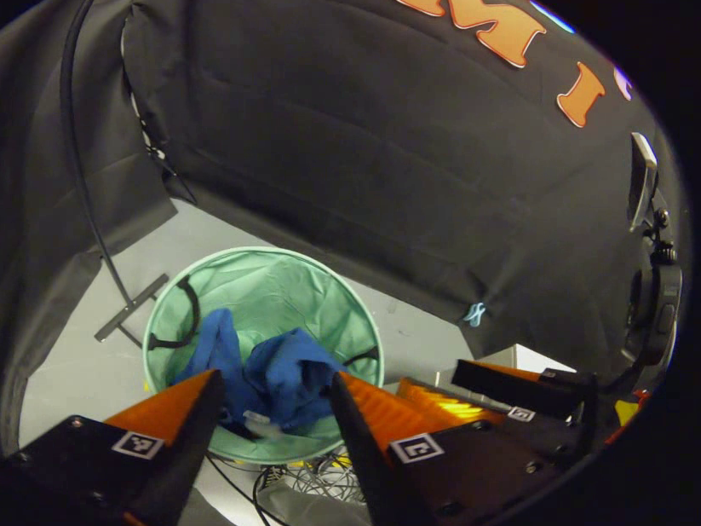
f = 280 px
Question: From the camera's viewpoint, is the surface at [152, 243] closer in than the surface at [106, 381]? (yes/no)
Answer: No

Question: What's the z-distance of the surface at [178, 202] from the camera? (Unit: mm) Leave out the unit.
Answer: 788

Question: Can you tell how far the surface at [170, 248] is from the camera? (Unit: mm) Leave out the unit.
Answer: 689

Question: Looking at this photo, what's the depth of the surface at [474, 251]? (Unit: mm) Leave out the unit.
Answer: 913

